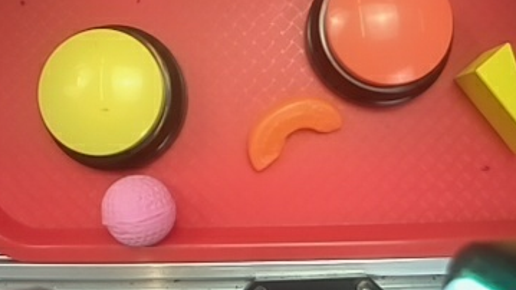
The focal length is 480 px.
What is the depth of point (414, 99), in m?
0.293
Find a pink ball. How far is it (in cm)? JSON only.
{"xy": [138, 210], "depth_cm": 25.3}
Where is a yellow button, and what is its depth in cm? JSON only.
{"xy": [105, 94], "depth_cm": 25.3}
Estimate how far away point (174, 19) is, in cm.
29.0
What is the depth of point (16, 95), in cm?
28.5
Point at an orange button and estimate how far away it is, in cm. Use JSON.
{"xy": [384, 25], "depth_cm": 26.4}
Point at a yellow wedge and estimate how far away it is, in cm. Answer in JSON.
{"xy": [500, 94], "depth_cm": 26.7}
